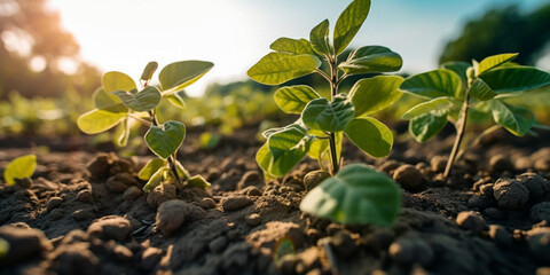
the small sprout at <144, 111> - width (cm): 10.6
the heart-shaped leaf at <355, 197> real-world length (cm): 5.3
physical length of the stone on soil at <110, 228> (cm): 2.9
